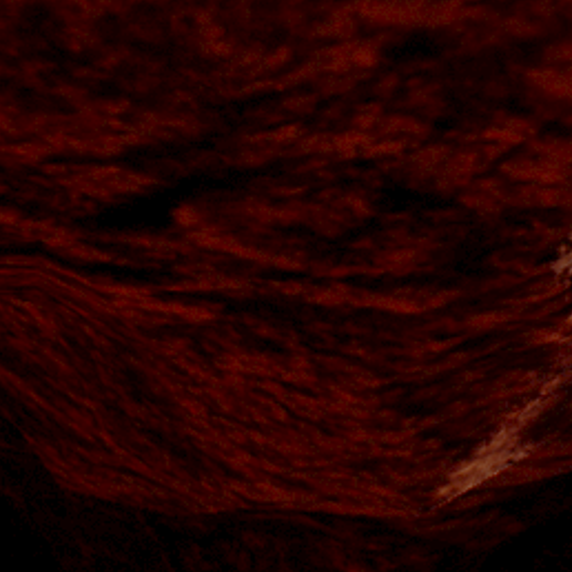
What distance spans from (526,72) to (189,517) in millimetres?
5275

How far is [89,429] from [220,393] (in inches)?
42.3

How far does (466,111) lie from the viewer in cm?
173

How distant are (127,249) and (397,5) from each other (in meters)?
1.14

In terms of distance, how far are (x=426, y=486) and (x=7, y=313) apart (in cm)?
202

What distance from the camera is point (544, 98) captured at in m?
1.69

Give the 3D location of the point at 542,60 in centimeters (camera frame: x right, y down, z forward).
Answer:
(58, -52, 161)

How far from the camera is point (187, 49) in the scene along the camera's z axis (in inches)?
56.5

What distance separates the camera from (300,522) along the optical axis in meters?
5.85

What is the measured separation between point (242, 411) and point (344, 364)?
62 cm

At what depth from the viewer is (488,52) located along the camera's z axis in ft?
5.23

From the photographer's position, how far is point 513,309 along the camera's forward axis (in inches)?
94.1

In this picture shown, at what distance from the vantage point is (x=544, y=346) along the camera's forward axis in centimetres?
275

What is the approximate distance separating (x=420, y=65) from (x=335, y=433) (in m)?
1.81

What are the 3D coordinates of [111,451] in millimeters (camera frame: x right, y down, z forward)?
(-911, 814, 3843)

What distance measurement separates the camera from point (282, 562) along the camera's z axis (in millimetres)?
6314

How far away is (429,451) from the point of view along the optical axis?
126 inches

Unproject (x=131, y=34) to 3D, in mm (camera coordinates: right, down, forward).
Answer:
(-323, -525, 1392)
